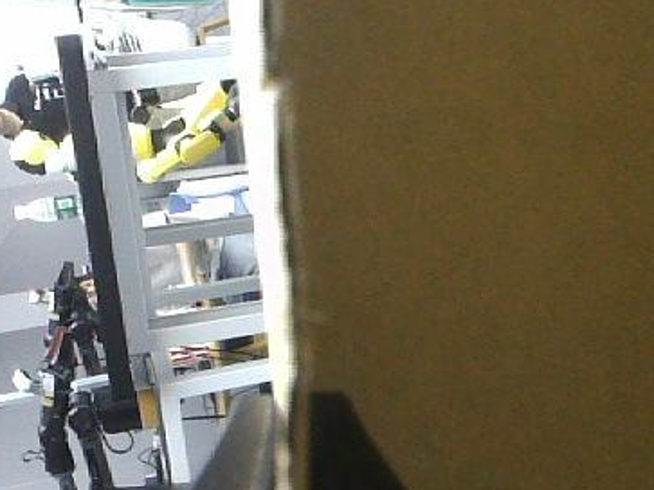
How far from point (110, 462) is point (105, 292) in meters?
0.526

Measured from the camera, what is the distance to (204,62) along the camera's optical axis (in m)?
1.911

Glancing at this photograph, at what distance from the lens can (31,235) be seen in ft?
17.093

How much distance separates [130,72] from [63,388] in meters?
0.730

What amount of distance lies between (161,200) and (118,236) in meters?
2.565

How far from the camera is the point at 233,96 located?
3.524 meters

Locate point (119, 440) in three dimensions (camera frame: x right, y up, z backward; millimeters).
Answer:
(-505, -477, -2166)

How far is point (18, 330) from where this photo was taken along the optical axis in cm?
535.1

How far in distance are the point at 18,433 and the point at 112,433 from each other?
8.097ft

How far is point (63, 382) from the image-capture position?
200.3 cm

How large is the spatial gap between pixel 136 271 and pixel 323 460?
1.858m

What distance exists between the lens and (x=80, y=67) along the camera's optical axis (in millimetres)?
1694

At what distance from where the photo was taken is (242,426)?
0.105 m

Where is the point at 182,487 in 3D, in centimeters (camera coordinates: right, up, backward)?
(-32.2, -54.2, -199.4)

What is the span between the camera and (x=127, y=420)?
204.4 centimetres

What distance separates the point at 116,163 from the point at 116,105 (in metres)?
0.118

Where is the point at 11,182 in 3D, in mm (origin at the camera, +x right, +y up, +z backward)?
(-1821, 360, -5077)

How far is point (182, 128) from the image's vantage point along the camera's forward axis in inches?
142.10
